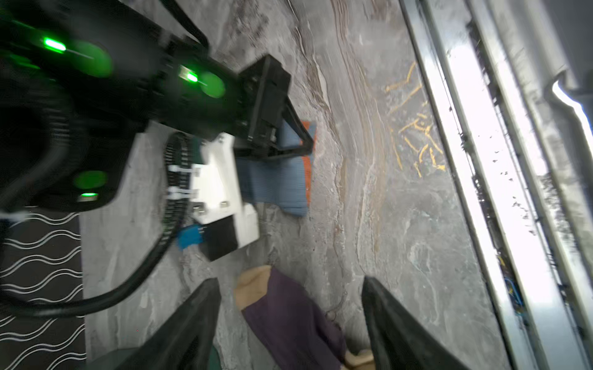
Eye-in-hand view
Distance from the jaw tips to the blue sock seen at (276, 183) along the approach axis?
0.16 m
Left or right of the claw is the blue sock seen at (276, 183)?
left
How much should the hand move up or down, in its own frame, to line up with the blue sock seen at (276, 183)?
0.04 m down
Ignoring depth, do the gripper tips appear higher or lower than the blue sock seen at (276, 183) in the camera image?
lower
